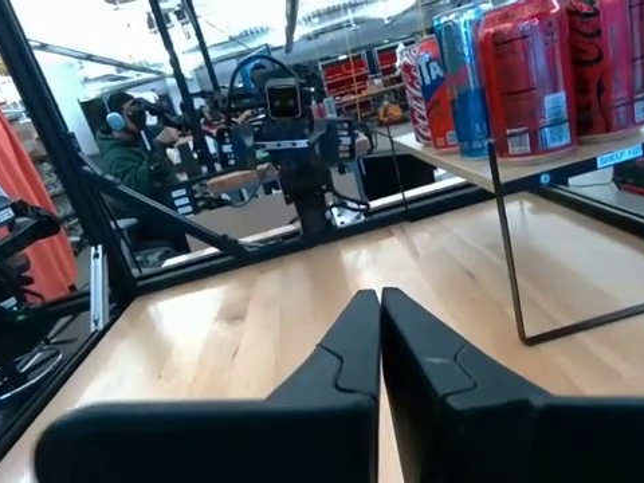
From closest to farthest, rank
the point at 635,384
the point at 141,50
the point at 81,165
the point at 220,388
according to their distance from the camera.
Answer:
the point at 635,384, the point at 220,388, the point at 81,165, the point at 141,50

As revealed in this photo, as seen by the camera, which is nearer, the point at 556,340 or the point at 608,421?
the point at 608,421

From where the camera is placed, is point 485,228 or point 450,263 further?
point 485,228

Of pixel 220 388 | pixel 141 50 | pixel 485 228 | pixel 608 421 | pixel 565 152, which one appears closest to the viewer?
pixel 608 421

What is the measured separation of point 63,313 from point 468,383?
884 millimetres

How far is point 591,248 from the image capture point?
488 millimetres

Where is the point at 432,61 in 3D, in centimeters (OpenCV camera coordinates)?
(11.5, -18.7, 44.8)

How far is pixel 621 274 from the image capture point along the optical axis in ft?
1.401

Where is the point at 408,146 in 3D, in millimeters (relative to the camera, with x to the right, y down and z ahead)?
(121, -132, 606)

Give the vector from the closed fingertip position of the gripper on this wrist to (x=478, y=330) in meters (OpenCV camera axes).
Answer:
(0.135, 0.066, 0.300)

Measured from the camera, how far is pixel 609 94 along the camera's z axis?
33.4 centimetres

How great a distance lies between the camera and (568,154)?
342 millimetres

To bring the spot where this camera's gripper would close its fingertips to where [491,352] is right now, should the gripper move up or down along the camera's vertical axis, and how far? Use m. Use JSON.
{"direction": "down", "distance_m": 0.078}

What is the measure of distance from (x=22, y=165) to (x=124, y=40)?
1.247m

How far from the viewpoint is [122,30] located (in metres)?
3.256

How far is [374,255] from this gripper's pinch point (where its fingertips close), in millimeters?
543

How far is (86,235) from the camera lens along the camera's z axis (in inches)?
29.70

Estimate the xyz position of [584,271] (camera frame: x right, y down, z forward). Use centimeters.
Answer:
(27.5, 3.2, 44.8)

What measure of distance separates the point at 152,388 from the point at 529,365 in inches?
14.79

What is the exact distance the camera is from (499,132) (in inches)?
14.09

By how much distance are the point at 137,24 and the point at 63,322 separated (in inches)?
125.83

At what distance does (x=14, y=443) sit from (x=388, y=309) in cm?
54.0

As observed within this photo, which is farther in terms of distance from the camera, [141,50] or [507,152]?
[141,50]

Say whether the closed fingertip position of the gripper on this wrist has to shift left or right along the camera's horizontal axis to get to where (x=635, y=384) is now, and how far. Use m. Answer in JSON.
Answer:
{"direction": "right", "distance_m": 0.208}

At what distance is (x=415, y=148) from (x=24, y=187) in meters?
3.606

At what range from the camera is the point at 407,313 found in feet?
0.294

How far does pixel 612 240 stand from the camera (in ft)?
1.611
